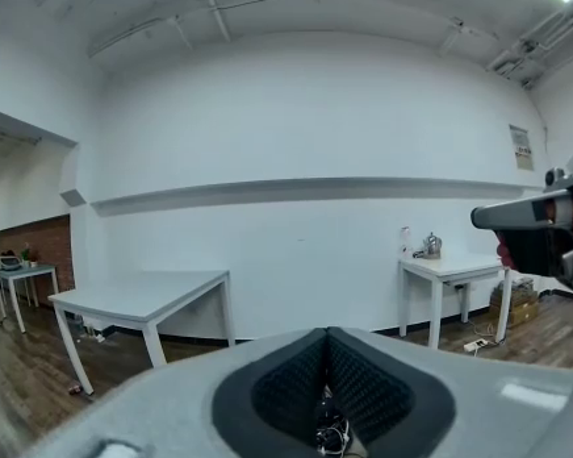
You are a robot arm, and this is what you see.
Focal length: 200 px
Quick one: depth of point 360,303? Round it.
1.7 meters
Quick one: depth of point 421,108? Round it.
1.4 meters
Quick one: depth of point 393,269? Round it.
1.6 meters
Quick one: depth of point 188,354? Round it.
1.7 meters
